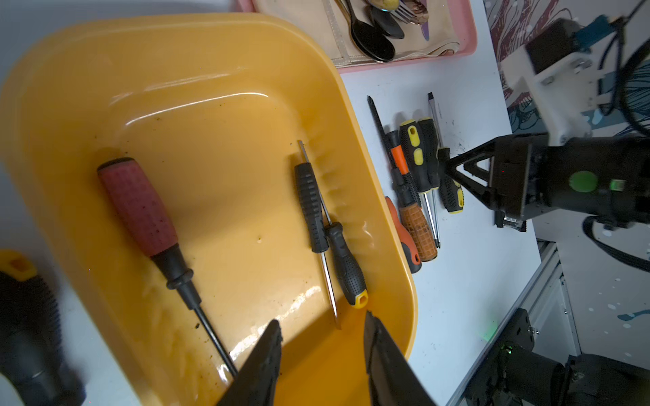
Input: If the storage box at 218,52 were pushed sideways toward the image's middle, would it go right or left?
Output: right
Input: If this photo were rotated 180 degrees, would the storage box at 218,52 end up right of centre?
Output: yes
